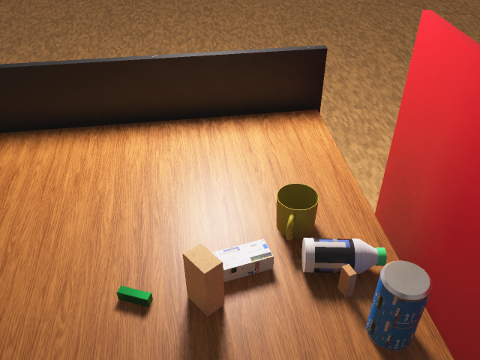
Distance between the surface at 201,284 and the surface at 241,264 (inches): 3.9 in
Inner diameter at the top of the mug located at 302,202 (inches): 2.8 in
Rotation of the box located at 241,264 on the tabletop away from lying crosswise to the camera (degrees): 20°
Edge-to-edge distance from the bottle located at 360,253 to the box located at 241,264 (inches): 1.9 in
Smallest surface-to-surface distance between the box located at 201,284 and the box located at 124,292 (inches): 2.1 in
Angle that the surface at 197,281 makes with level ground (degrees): 90°
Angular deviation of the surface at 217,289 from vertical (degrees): 0°
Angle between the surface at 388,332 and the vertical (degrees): 0°
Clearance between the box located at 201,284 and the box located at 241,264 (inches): 0.2 in
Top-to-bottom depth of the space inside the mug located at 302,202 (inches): 2.5 in
